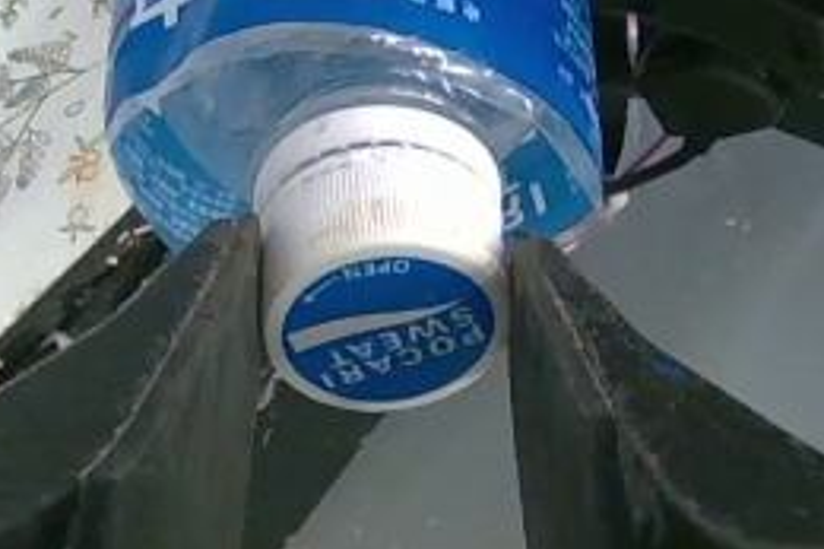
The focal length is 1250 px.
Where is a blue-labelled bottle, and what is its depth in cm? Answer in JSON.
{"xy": [353, 65], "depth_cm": 16.0}
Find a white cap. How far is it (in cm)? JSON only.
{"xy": [375, 195], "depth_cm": 14.3}
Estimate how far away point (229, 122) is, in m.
0.165
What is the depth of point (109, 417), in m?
0.089
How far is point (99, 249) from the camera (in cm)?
36.4
